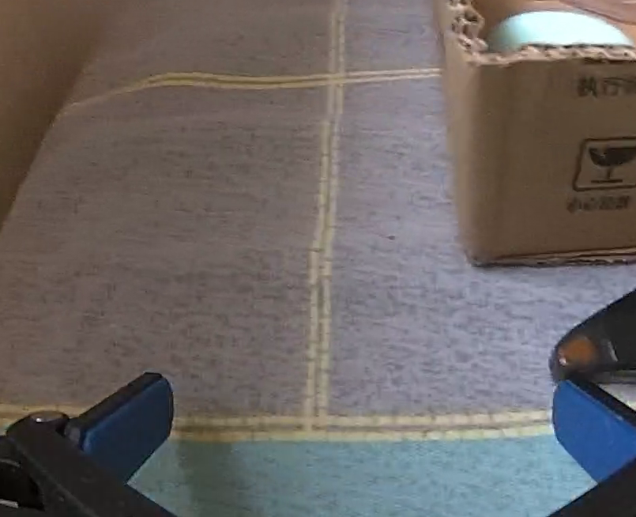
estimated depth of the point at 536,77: 0.115 metres
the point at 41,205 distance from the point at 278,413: 0.131 metres
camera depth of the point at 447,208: 0.189 metres
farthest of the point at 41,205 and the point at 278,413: the point at 41,205
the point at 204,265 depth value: 0.189 metres
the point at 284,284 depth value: 0.182 metres
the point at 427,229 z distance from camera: 0.185 metres
